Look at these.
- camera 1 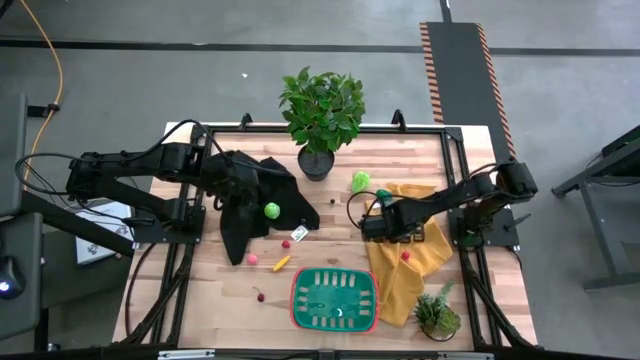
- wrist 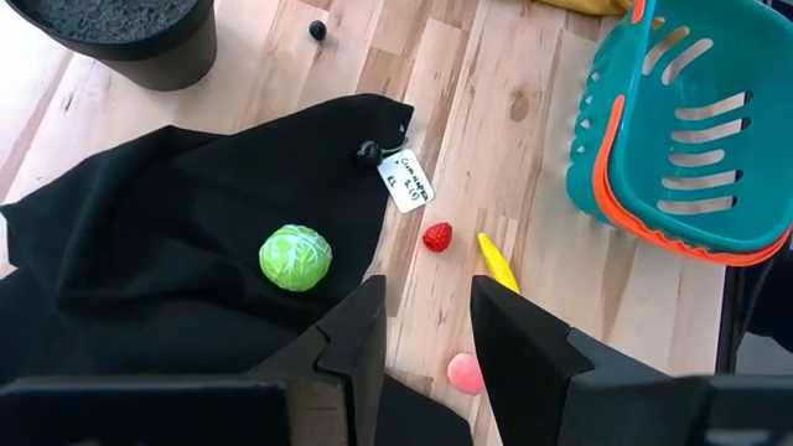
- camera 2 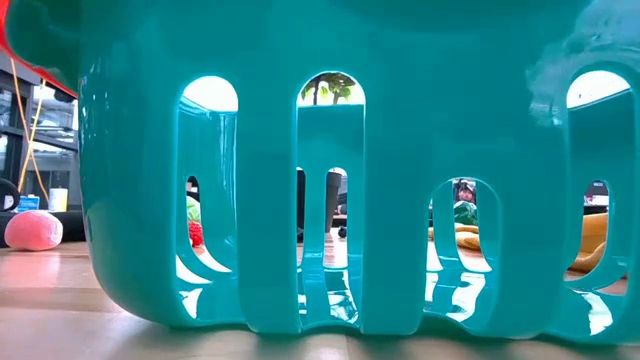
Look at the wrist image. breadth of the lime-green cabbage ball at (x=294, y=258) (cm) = 4.9
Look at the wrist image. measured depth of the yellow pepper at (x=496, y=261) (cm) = 34.8
